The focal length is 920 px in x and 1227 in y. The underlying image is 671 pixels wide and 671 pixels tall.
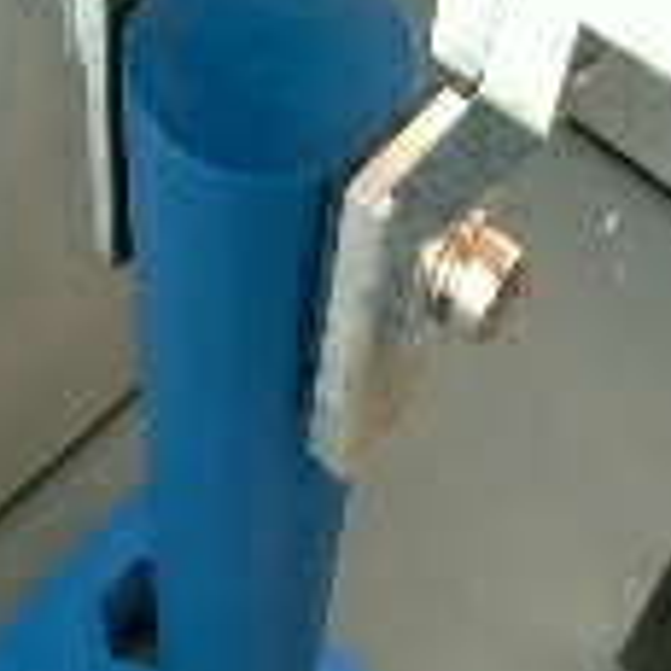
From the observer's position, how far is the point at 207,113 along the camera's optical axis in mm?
120

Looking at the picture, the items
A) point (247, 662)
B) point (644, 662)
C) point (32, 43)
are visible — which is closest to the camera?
point (247, 662)

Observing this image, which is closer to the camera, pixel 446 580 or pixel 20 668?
pixel 20 668

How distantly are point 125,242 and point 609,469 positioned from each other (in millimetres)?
401

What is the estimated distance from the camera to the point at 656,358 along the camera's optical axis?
1.801 ft

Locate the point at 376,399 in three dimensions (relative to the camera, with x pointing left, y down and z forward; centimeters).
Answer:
(-0.5, 0.7, 13.2)

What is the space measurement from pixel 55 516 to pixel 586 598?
0.877 feet

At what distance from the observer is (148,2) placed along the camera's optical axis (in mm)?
130

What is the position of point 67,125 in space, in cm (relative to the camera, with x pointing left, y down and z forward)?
(14.3, -8.4, 48.5)

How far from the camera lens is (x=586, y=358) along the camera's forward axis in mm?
545

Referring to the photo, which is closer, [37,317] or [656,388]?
[37,317]

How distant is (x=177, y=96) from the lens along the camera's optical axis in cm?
12.1

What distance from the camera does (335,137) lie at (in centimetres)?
12.0

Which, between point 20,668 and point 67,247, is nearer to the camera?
point 20,668

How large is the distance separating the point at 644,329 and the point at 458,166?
0.477m

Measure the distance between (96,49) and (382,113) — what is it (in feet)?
0.139

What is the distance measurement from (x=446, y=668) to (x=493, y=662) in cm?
2.2

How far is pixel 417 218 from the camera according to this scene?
114 millimetres

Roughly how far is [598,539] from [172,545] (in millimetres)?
354

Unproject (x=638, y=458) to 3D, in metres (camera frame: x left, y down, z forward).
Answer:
(-0.158, 0.050, 0.509)

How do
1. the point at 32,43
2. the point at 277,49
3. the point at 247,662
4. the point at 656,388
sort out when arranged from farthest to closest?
the point at 656,388 > the point at 32,43 > the point at 247,662 > the point at 277,49

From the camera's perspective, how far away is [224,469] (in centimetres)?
14.6

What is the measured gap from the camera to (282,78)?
0.124 m
